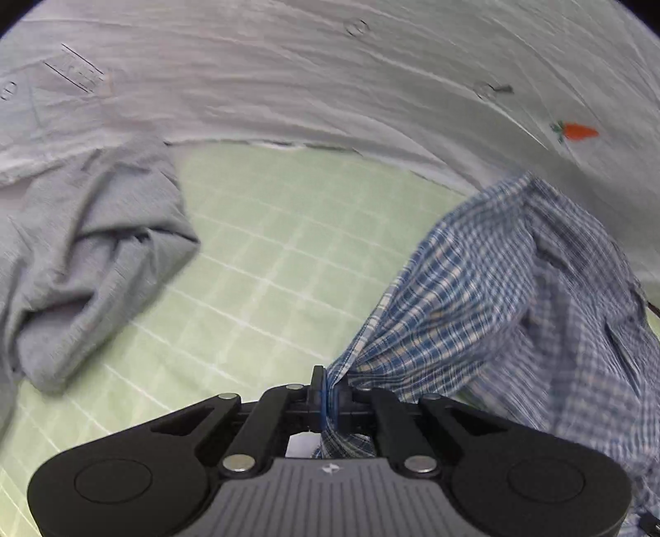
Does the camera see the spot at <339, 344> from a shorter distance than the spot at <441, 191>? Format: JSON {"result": true}
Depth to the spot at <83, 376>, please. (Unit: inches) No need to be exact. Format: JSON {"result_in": 7}
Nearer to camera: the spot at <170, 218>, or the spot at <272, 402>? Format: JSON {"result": "spot at <272, 402>"}
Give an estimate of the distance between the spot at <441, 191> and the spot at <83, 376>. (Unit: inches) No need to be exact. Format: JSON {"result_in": 18}
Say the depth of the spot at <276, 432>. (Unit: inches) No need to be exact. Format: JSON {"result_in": 3}
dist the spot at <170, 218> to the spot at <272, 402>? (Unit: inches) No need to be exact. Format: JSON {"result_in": 9}
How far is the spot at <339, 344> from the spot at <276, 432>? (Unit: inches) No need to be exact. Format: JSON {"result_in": 7}
